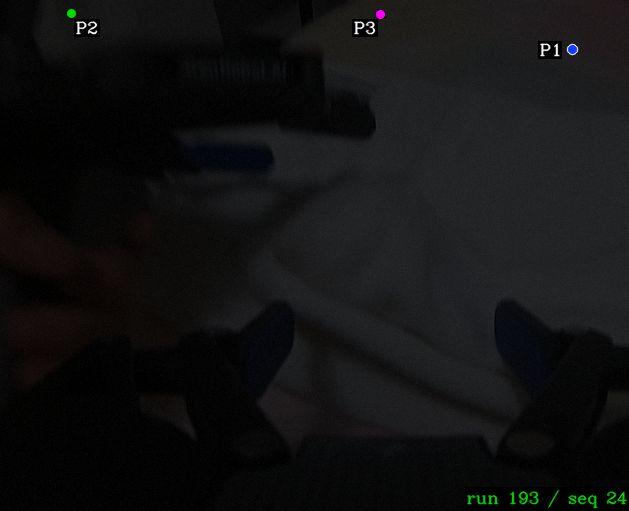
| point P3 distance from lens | 56.6 centimetres. |
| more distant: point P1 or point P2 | Point P2. |
